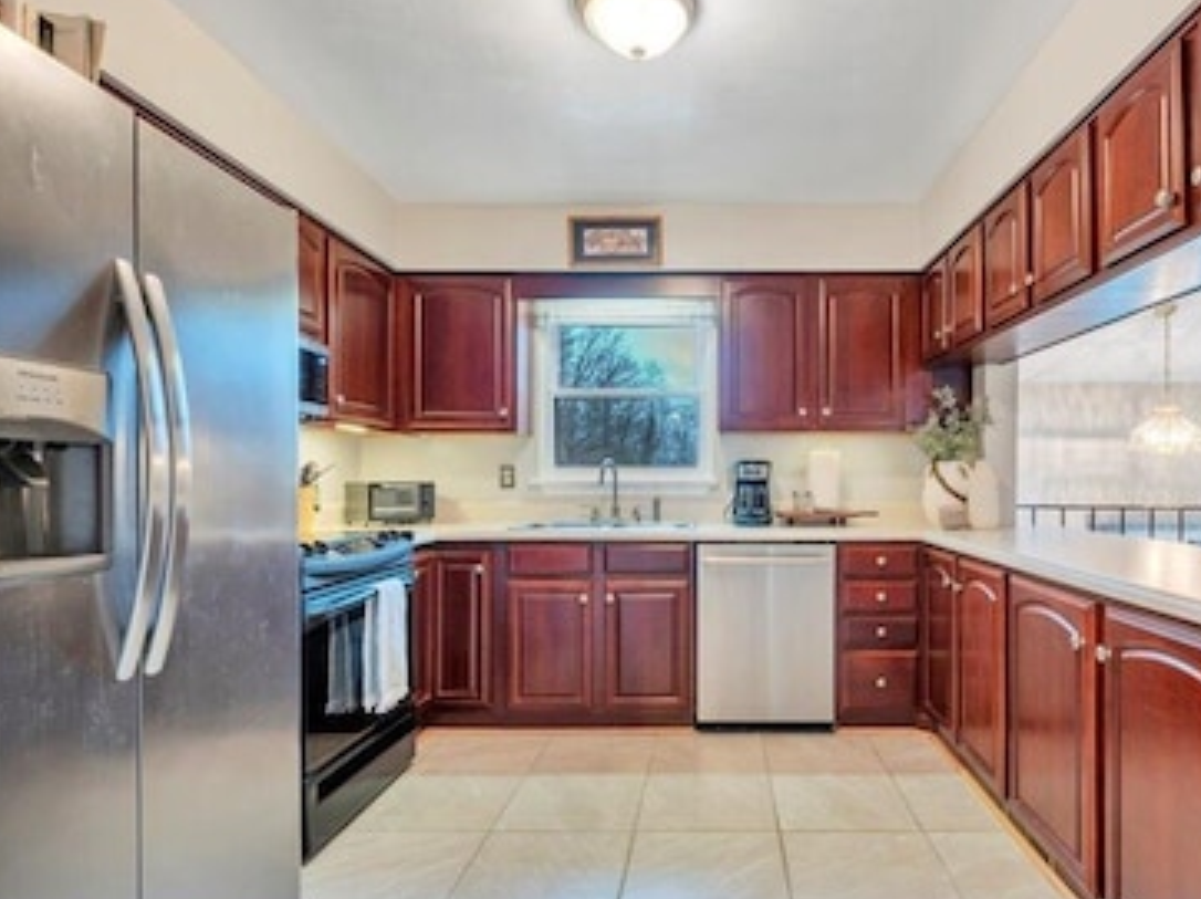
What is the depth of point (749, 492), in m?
4.164
